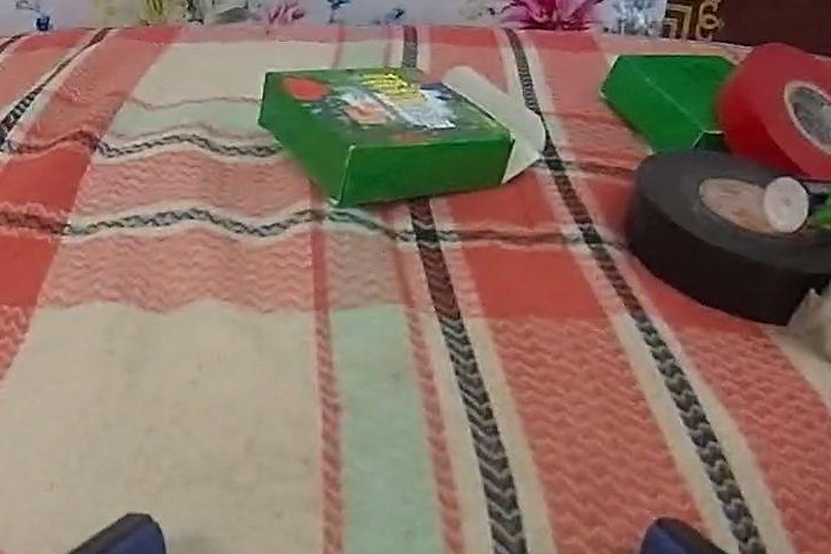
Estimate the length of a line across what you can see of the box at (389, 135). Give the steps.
Physical size ≈ 6.9 cm
Edges: (277, 139), (509, 131)
Size in pixels = √((509 − 277)² + (139 − 131)²) = 232 px
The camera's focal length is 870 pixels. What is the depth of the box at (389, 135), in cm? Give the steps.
Depth = focal length × physical size / size in pixels = 870 × 6.9 / 232 = 25.9 cm
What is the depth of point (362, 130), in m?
0.237
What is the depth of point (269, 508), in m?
0.154
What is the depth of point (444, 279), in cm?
21.8
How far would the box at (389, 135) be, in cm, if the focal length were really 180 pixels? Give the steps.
Depth = focal length × physical size / size in pixels = 180 × 6.9 / 232 = 5.4 cm
